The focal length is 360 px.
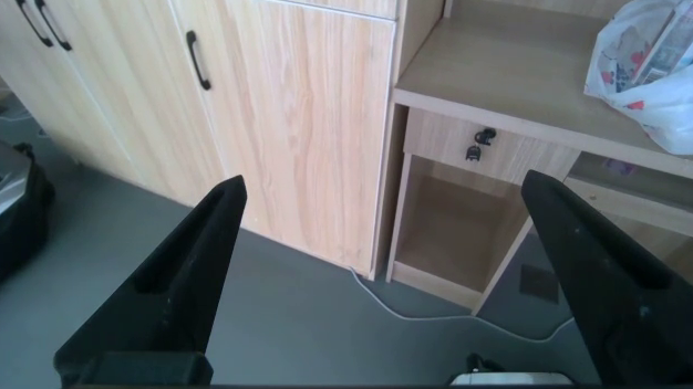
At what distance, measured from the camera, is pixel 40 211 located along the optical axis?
3.252 ft

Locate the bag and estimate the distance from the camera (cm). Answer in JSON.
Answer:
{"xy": [653, 62], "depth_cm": 49.7}

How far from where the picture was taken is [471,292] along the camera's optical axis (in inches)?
35.87

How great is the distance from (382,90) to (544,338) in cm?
79.4

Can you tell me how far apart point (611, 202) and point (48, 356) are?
4.032 feet

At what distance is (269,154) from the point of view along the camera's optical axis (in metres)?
0.79

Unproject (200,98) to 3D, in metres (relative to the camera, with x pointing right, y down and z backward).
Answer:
(-0.300, -0.196, -0.749)

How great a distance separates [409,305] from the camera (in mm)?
980

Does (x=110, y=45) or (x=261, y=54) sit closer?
(x=261, y=54)

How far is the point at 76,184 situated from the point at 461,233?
3.944 feet

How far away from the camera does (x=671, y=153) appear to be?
0.49 metres

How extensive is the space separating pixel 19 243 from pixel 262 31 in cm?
90.6

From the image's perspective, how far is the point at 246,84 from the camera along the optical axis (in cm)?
67.7

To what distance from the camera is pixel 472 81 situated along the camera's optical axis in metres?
0.59

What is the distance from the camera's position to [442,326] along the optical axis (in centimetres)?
94.8

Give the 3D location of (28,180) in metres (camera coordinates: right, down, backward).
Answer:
(-0.842, -0.037, -0.956)

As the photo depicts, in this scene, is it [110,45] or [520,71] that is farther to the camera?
[110,45]

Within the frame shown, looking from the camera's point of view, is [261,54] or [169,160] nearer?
[261,54]
